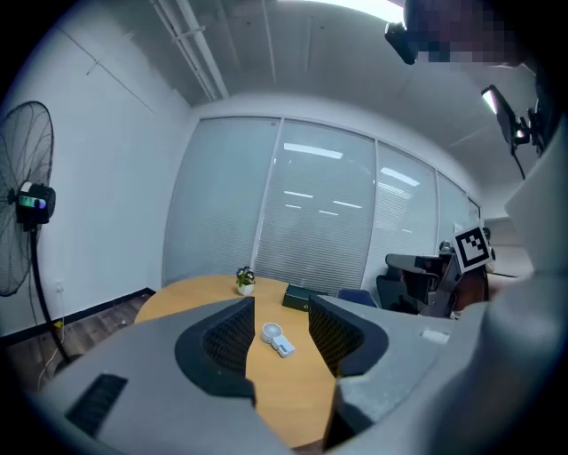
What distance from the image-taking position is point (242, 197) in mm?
1303

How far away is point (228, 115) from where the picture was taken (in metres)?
1.37

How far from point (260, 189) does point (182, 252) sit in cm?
113.9

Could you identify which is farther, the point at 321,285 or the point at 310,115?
the point at 310,115

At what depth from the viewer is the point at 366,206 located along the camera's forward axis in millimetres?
1256

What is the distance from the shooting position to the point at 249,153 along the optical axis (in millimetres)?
1338

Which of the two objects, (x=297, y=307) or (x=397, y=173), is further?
(x=397, y=173)

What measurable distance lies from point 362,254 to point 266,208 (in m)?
1.06

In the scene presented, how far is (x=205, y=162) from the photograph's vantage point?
1.36 meters

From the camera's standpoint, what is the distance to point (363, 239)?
48.59 inches

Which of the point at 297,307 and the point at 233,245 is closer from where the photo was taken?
the point at 297,307

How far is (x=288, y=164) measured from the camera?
4.292 ft

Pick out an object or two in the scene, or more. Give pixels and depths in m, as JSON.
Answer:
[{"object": "fan", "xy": [277, 338], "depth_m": 0.383}]

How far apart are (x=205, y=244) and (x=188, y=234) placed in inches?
10.22

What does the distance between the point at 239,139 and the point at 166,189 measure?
3.558 ft

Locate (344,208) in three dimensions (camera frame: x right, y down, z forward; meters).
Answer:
(0.592, -0.183, 1.261)

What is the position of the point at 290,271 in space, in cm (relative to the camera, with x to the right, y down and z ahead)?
(5.2, 42.4, 123.1)

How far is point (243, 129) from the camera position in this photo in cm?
136.9
